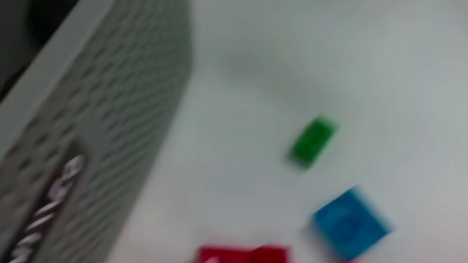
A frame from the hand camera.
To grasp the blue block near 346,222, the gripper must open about 1.2 inches.
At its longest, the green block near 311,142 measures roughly 1.3 inches.
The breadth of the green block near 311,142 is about 0.6 inches.
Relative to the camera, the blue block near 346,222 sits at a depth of 11.3 inches.
